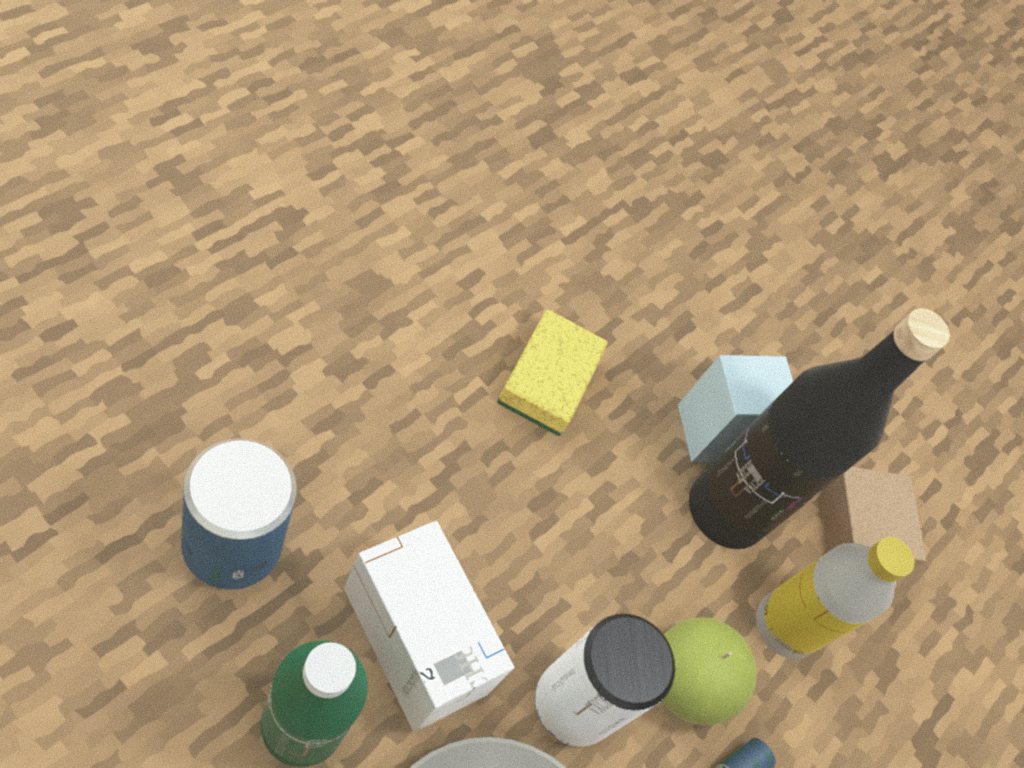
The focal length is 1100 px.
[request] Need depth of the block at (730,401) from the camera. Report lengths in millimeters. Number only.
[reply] 913
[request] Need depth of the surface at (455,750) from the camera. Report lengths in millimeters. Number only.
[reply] 776
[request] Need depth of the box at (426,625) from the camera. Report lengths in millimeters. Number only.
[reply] 760
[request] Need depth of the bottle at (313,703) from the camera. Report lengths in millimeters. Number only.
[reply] 667
